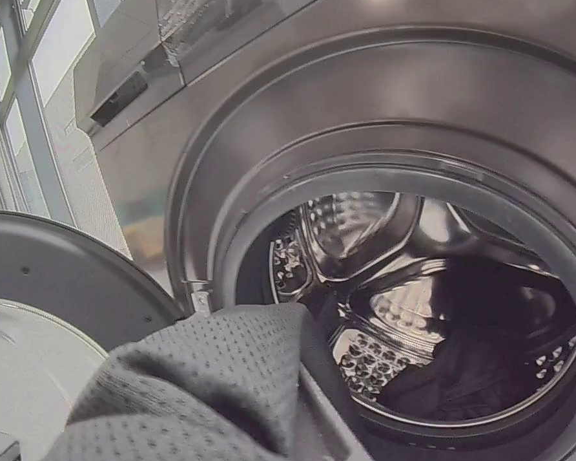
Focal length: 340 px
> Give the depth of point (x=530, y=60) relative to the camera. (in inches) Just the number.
4.9
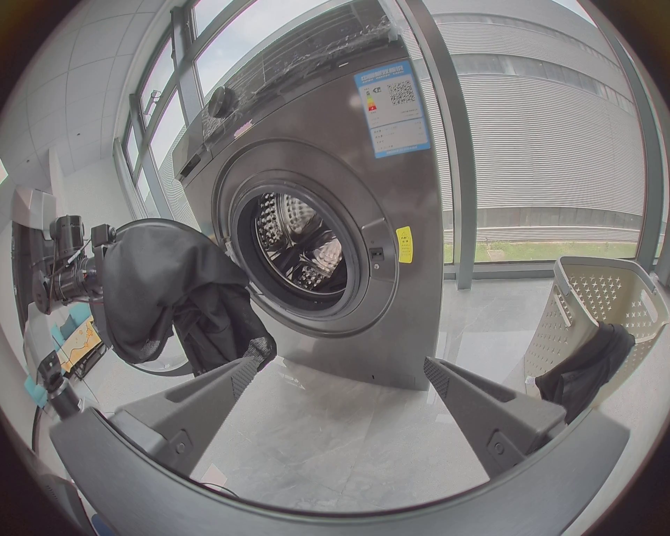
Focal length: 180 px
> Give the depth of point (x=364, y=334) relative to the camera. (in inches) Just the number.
15.1
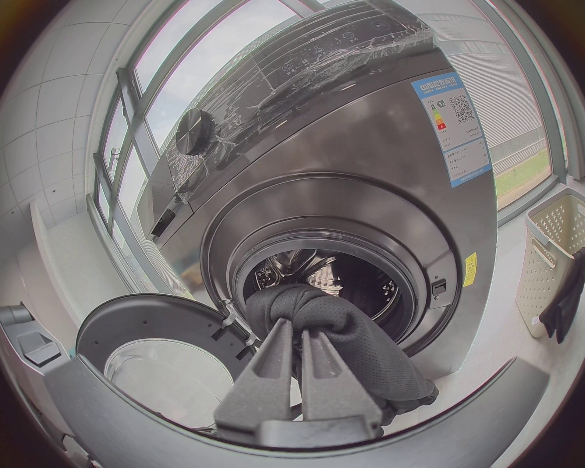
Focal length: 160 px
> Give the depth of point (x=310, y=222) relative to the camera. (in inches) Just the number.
7.2
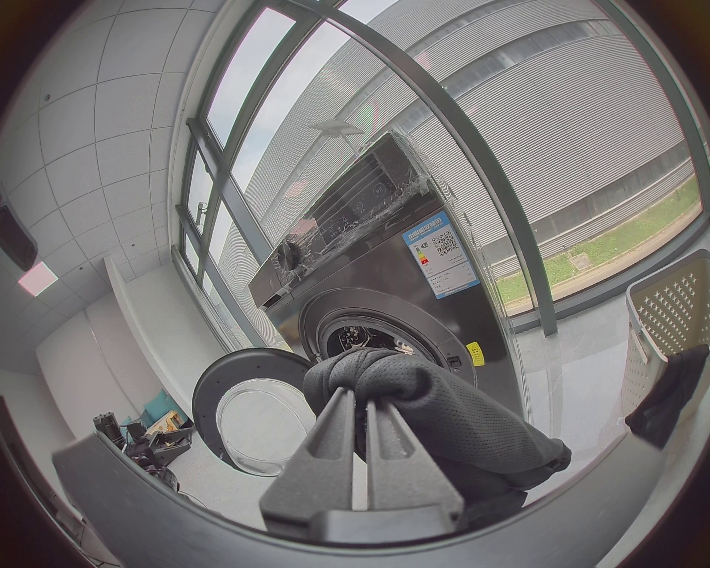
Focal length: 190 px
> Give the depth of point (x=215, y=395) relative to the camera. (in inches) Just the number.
16.3
